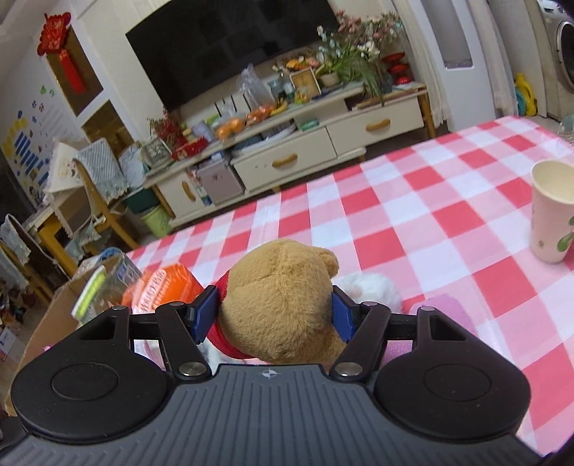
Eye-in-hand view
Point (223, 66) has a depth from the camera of 130 centimetres.
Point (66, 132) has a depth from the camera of 156 centimetres.
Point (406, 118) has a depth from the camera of 116 centimetres.
